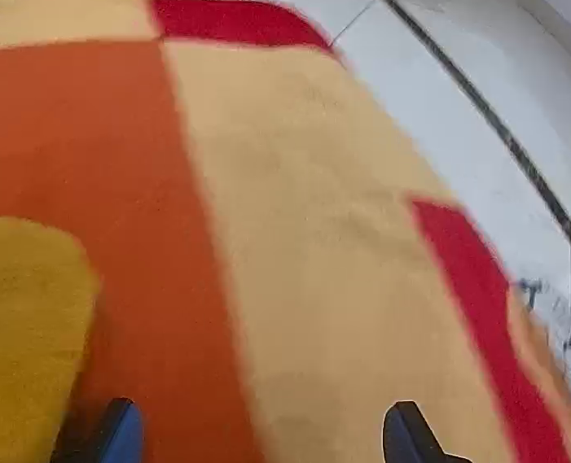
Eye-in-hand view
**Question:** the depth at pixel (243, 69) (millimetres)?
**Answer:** 223 millimetres from the camera.

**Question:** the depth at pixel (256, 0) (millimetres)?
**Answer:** 272 millimetres from the camera.

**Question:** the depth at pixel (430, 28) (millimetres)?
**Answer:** 1680 millimetres from the camera.

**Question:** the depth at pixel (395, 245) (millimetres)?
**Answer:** 185 millimetres from the camera.

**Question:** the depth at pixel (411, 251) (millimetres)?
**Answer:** 186 millimetres from the camera.

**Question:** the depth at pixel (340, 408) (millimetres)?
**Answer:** 138 millimetres from the camera.

